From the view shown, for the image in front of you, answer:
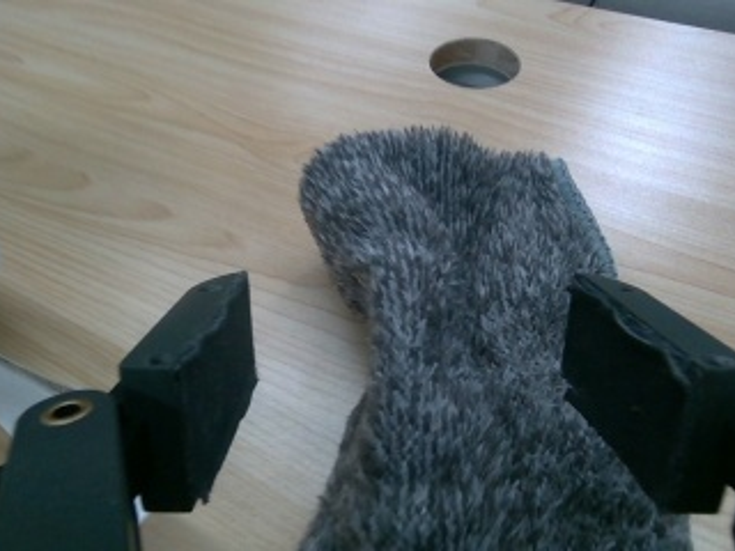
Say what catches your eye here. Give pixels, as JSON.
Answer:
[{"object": "grey knitted sock", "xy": [481, 345]}]

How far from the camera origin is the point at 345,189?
0.414 feet

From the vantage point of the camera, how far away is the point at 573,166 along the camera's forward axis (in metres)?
0.225

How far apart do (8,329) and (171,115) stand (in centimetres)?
13.0

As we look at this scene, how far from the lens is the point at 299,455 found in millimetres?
156

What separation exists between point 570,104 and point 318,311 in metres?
0.169

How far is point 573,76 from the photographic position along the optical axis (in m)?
0.264

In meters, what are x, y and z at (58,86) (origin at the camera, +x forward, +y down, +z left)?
(0.279, -0.107, 0.174)

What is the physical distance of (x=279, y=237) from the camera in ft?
0.683

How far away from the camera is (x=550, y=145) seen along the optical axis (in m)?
0.234

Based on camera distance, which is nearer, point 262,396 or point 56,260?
point 262,396

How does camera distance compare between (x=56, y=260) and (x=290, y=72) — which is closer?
(x=56, y=260)

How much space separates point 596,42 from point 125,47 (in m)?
0.278

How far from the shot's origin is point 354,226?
0.404 feet

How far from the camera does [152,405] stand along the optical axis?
0.068m

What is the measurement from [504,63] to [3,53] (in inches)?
11.88

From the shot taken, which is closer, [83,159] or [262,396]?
[262,396]

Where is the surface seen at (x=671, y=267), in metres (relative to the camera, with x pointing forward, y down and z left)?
(0.192, -0.003, -0.118)
